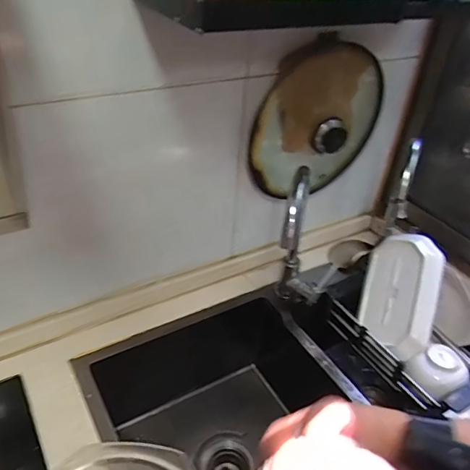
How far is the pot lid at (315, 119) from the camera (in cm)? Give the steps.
Edge pixels: (358, 44), (271, 196)
Physical span ≈ 35.0 cm
Span in the image = √((358 − 271)² + (196 − 44)²) = 175 px
Focal length ≈ 460 px
Depth = focal length × physical span ÷ span in the image = 460 × 35.0 ÷ 175 = 92.0 cm
